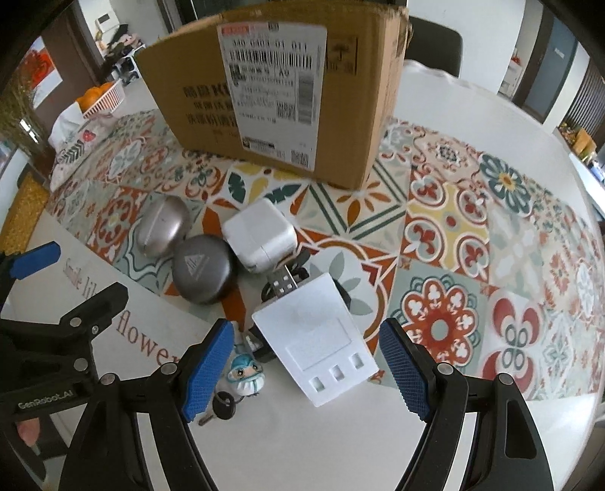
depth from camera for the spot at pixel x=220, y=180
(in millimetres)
Maybe 224 millimetres.
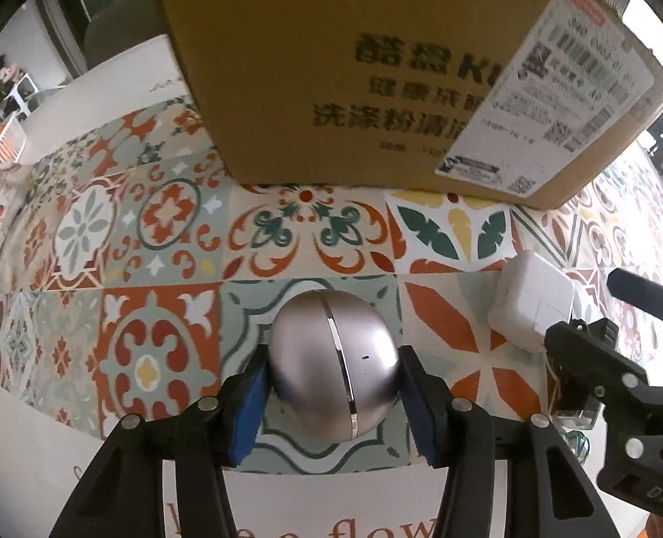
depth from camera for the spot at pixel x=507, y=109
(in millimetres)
Maybe 89 millimetres.
